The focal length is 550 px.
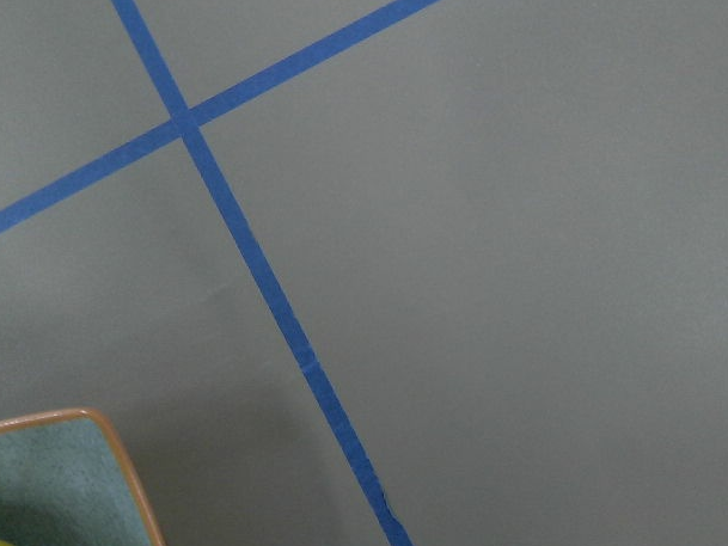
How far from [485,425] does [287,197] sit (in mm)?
152

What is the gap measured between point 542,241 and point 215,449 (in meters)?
0.195

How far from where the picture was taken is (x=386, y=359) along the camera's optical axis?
279 mm

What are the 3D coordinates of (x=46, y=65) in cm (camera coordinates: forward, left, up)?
(28.2, 16.1, 10.5)

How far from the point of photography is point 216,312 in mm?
281

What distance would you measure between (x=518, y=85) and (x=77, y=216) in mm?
231

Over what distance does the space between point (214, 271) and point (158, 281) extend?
0.029m

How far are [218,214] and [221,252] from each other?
0.019 metres

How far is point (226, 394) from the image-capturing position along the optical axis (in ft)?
0.923

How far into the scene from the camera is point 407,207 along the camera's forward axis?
0.277 m

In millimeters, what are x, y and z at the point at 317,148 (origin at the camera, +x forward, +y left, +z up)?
(278, 23, 62)

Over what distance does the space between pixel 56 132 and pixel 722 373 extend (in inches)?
13.99

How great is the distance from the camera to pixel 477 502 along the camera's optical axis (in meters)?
0.278

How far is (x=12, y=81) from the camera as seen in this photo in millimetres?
283

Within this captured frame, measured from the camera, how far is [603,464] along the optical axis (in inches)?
10.84

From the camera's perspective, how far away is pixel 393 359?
0.913ft

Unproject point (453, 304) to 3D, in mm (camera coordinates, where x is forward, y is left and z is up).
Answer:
(277, -45, -16)

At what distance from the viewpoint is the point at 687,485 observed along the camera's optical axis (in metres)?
0.274
